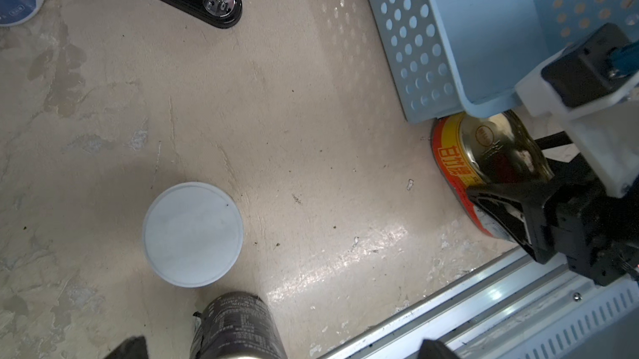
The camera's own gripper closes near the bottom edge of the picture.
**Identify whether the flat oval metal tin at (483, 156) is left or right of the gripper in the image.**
Right

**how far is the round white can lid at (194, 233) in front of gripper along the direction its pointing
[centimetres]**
About 9.4 cm

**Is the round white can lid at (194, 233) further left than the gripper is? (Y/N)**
Y

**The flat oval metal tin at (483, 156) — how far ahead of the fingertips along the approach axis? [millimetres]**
About 187 mm

